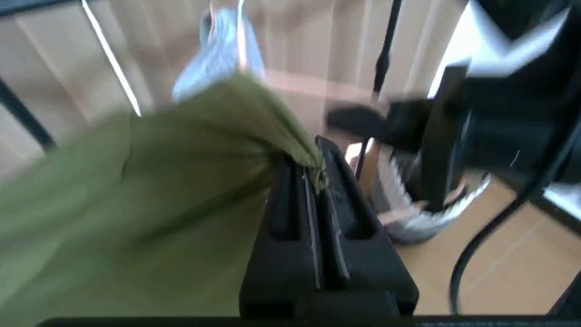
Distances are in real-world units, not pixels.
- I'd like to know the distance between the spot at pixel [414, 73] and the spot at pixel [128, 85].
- 99.7 centimeters
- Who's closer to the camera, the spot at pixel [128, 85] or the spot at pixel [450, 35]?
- The spot at pixel [128, 85]
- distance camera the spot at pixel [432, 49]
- 110.5 centimeters
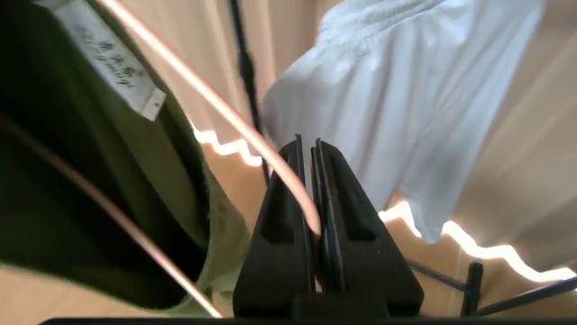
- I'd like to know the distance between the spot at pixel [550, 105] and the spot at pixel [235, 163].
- 113.4 centimeters
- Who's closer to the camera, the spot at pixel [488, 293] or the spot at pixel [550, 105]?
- The spot at pixel [550, 105]
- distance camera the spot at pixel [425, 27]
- 34.4 centimeters
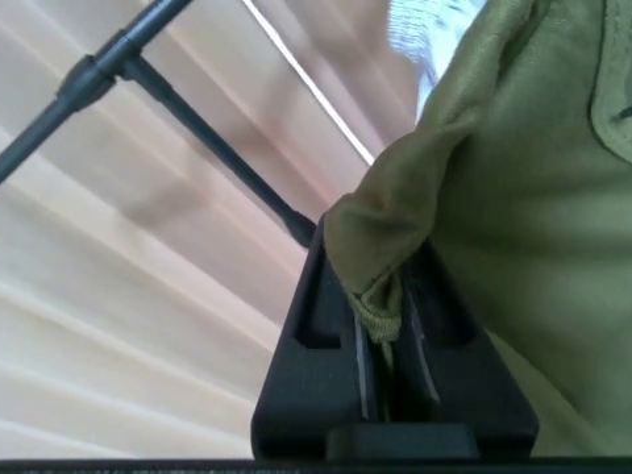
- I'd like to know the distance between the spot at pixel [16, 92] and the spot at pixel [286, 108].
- 36.8 centimeters
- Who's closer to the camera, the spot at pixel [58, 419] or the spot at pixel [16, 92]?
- The spot at pixel [16, 92]
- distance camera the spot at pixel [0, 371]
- 81.8 centimeters
